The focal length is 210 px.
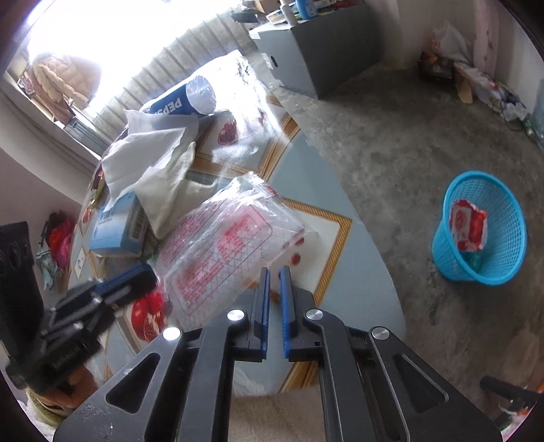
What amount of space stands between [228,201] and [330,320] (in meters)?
0.119

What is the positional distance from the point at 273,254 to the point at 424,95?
1.068 metres

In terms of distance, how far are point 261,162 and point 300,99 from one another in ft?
3.143

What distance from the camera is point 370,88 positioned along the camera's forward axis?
0.794 meters

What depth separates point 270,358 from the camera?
11.3 centimetres

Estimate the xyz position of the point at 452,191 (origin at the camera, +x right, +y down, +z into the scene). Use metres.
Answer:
(0.364, -0.068, 0.323)

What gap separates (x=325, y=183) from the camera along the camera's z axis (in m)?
0.150

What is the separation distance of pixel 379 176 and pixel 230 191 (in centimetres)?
60.9

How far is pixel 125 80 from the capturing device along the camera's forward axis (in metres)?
1.340

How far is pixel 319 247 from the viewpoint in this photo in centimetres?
13.2

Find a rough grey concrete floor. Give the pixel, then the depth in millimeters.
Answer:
(391, 143), 651 millimeters

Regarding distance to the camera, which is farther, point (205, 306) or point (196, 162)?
point (196, 162)

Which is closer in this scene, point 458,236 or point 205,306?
point 205,306

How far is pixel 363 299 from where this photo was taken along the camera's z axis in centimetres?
11.0

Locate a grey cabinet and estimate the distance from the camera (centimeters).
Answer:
[316,58], 69.7 centimeters

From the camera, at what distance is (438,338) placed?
1.243ft

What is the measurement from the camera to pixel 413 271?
483 mm

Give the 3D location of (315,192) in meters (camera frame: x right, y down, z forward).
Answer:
(0.027, -0.023, 0.149)

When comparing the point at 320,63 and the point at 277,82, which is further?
the point at 277,82

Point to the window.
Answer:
(102, 37)
